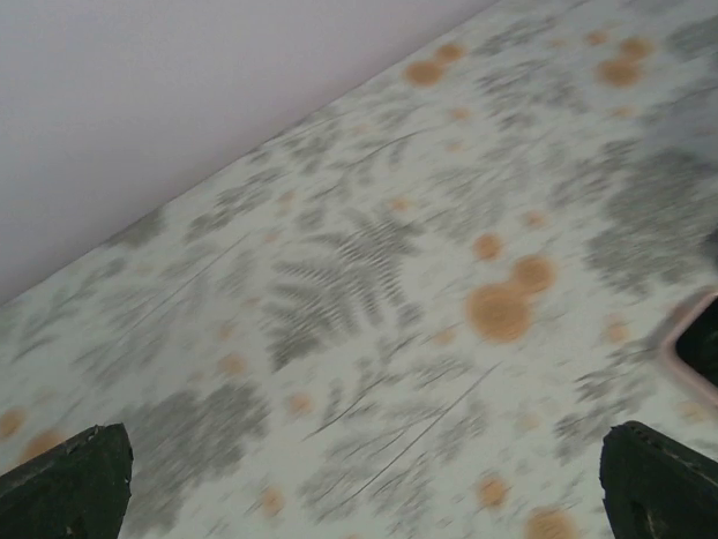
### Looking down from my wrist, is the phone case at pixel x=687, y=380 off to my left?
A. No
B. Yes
A.

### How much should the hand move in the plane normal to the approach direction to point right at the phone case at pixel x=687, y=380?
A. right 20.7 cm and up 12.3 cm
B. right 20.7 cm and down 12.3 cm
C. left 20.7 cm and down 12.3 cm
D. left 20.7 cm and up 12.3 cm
B.

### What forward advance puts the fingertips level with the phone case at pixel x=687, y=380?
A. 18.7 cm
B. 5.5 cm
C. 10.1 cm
A.

